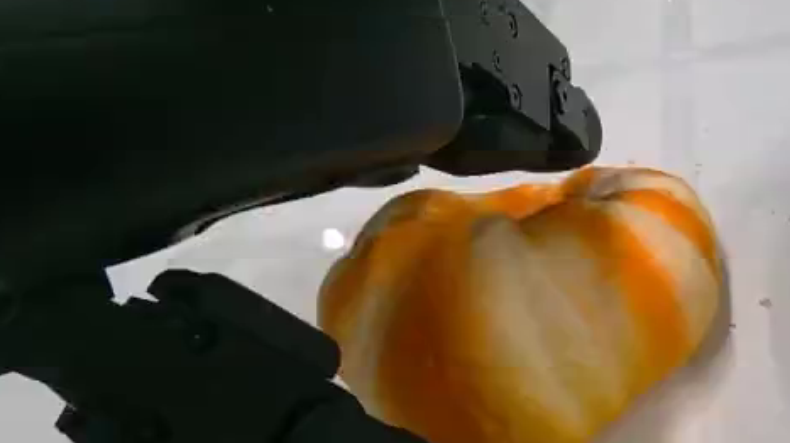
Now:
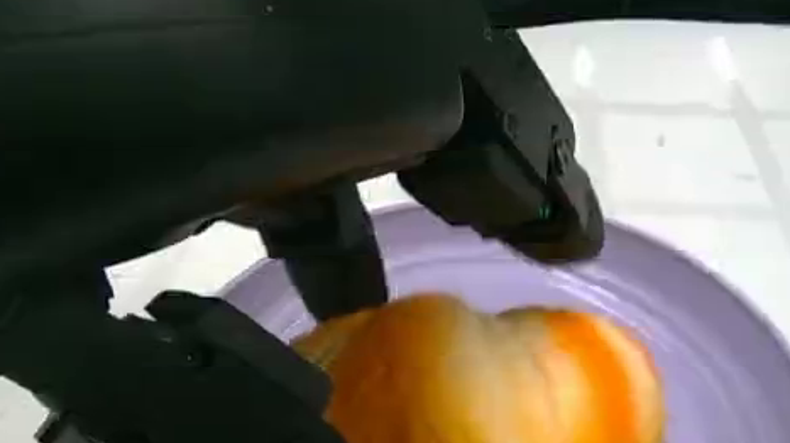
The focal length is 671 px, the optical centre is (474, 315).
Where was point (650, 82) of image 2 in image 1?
out of view
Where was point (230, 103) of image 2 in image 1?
on the gripper
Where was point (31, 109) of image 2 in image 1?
on the gripper
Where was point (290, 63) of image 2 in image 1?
on the gripper
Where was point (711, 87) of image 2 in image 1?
out of view
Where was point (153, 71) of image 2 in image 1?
on the gripper
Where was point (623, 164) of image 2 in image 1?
out of view
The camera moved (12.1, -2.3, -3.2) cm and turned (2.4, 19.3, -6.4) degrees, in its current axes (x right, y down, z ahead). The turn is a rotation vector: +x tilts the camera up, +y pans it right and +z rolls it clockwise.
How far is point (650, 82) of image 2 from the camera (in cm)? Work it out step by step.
Match in image 1: out of view, so can't triangulate
Depth ≈ 38.6 cm
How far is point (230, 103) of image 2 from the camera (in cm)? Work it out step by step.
Match in image 1: it moves with the camera, so can't triangulate
Depth ≈ 6.3 cm
